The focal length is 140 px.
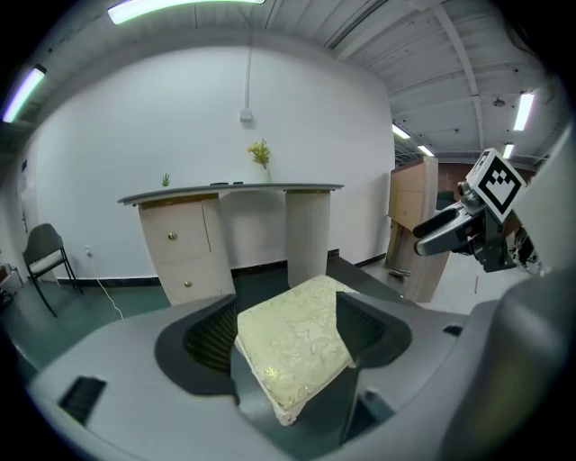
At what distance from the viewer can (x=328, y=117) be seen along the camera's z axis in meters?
1.043

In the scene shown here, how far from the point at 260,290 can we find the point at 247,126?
1263 millimetres

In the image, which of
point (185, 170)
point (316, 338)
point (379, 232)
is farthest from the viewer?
point (379, 232)

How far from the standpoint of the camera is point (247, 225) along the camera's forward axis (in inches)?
41.94

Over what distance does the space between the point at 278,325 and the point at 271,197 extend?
943 millimetres

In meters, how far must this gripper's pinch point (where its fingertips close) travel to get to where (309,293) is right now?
0.305

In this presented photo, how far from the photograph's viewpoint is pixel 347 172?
4.135 ft

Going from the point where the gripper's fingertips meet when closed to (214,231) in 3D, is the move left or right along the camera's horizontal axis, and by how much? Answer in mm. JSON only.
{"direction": "left", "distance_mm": 348}

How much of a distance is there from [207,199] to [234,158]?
21.71 inches

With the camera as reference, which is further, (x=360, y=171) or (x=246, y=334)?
(x=360, y=171)

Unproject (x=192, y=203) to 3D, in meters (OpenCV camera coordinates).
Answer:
(-0.373, -0.101, 0.454)

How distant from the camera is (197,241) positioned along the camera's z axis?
1.626ft

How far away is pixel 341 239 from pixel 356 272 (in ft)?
1.359

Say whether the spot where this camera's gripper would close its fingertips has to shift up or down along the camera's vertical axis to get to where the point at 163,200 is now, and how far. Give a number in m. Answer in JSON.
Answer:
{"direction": "up", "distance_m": 0.159}

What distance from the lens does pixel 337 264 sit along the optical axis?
132.1 centimetres

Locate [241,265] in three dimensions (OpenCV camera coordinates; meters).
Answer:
(-0.414, 0.307, 1.131)

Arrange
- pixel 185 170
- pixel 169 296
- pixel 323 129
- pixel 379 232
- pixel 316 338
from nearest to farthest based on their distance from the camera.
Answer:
pixel 316 338
pixel 169 296
pixel 185 170
pixel 323 129
pixel 379 232

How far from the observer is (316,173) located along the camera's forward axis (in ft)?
3.769

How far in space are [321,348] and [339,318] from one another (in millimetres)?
221

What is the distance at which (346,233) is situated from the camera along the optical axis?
57.56 inches

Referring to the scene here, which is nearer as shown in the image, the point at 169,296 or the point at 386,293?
the point at 169,296

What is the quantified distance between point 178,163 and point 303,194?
918 mm

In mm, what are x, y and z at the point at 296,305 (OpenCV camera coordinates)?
(20, 201, 334)

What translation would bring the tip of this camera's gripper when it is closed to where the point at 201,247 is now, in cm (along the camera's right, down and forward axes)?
(-37.7, 1.8, 40.1)

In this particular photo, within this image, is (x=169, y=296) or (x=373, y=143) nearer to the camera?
(x=169, y=296)

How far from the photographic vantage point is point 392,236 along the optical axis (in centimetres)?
156.9

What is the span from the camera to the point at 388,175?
1.503 metres
